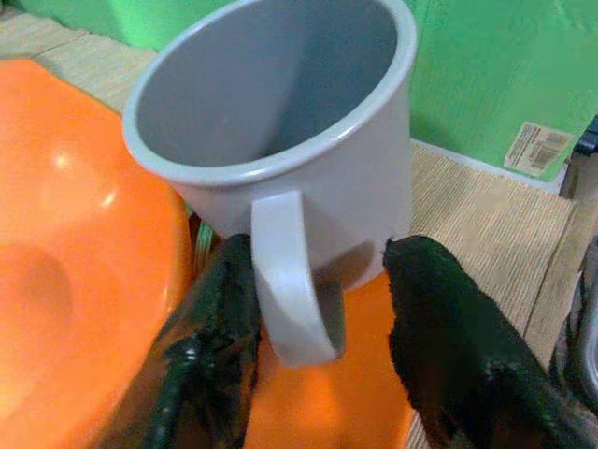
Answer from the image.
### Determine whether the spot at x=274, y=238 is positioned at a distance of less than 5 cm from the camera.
No.

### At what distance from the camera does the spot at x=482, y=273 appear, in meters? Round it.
Roughly 0.15 m from the viewpoint.

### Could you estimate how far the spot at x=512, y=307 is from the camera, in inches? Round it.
I'd say 6 in.

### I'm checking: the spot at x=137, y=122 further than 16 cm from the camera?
No.

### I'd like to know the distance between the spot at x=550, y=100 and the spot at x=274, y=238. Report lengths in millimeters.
It comes to 145 mm.

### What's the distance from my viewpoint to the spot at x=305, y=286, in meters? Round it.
The depth is 0.08 m.

